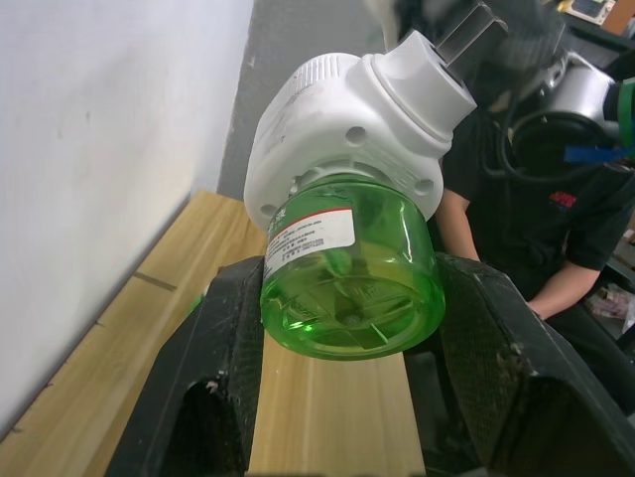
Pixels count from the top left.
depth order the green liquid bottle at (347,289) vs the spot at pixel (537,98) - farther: the spot at pixel (537,98)
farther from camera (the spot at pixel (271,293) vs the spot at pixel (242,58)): the spot at pixel (242,58)
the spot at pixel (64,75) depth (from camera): 22.1 cm
